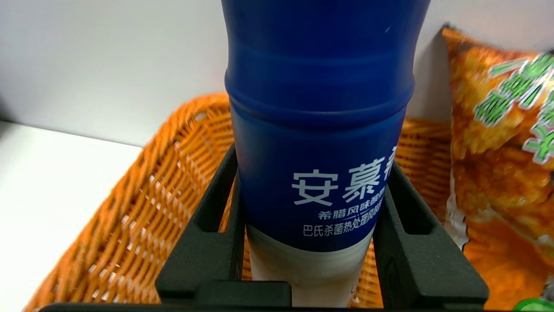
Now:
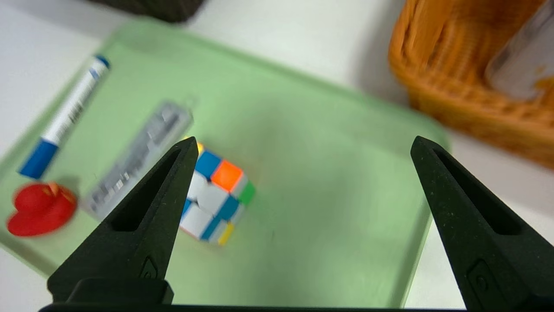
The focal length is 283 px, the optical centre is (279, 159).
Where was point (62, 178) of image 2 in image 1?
out of view
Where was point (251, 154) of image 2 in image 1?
out of view
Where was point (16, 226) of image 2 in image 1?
out of view
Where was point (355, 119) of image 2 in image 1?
out of view
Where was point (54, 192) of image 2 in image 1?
out of view
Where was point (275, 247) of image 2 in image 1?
out of view
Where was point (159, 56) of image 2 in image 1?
out of view
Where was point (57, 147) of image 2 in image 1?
out of view
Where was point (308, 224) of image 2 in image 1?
out of view
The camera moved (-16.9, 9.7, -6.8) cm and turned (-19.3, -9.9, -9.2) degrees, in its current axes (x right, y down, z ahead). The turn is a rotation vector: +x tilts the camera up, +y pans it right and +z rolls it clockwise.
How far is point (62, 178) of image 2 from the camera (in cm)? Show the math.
Match in image 1: out of view, so can't triangulate
Depth by eye ~ 27.2 cm
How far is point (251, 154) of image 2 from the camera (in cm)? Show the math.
Match in image 1: out of view, so can't triangulate
Depth by eye ~ 27.0 cm
